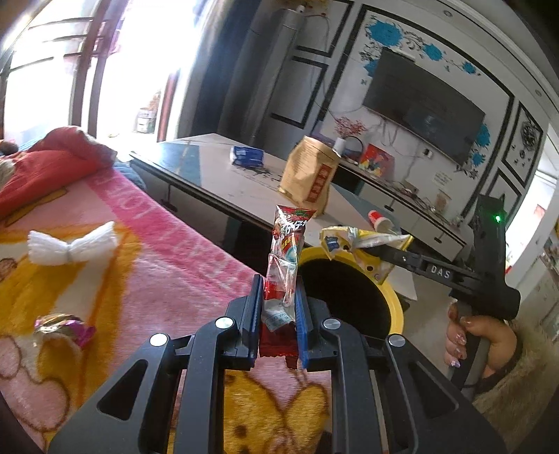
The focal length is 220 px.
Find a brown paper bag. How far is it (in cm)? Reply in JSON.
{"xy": [311, 166], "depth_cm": 70.7}
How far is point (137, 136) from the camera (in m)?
2.12
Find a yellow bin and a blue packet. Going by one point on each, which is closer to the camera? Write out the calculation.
Yellow bin: at (356, 300), depth ≈ 49.5 cm
Blue packet: at (245, 156), depth ≈ 96.0 cm
Depths: 49.5 < 96.0
Closer: yellow bin
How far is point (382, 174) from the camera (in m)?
1.96
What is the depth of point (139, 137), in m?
2.09
